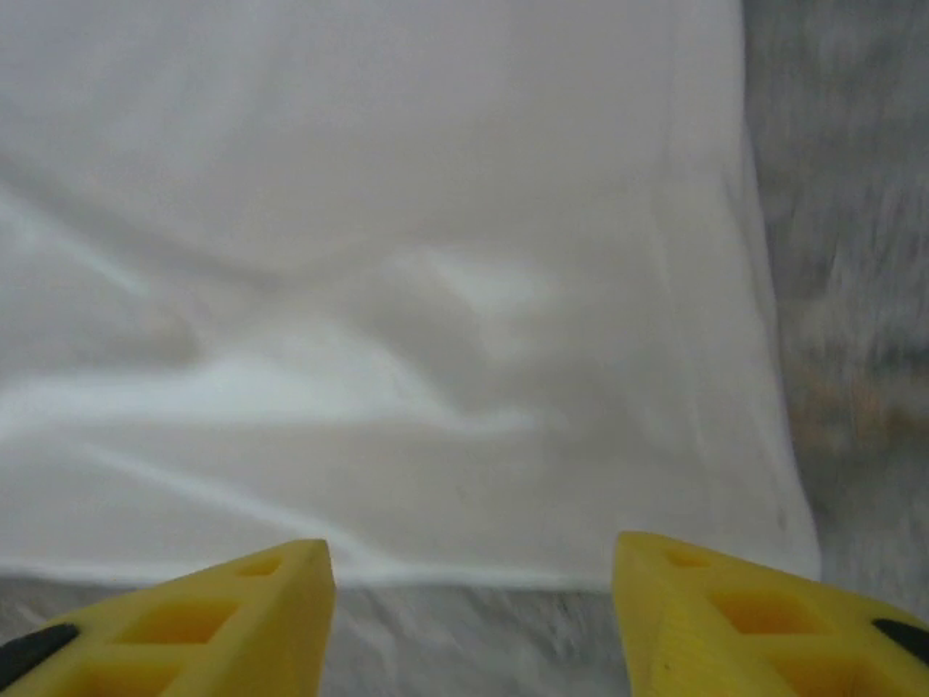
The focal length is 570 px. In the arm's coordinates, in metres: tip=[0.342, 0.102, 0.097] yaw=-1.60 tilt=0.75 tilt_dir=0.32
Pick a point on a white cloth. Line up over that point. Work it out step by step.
White cloth: at (398, 282)
Spot straight below the gripper: (550, 535)
Offset right in the image ≈ -0.043 m
Offset up in the image ≈ 0.080 m
Image right, in the arm's axes = (cos(yaw), sin(yaw)) = (cos(-1.60), sin(-1.60)) = (-0.029, -1.000)
Image up, in the arm's axes = (-sin(yaw), cos(yaw)) = (1.000, -0.029)
Move = offset right · image right + offset up · image up = -0.043 · (-0.029, -1.000) + 0.080 · (1.000, -0.029) = (0.081, 0.041) m
Target = tip + move = (0.342, 0.102) + (0.081, 0.041) = (0.423, 0.143) m
Length of the move = √(0.081² + 0.041²) = 0.091 m
Lined up to begin with (within 0.02 m)? 0.091 ≥ 0.02, so no
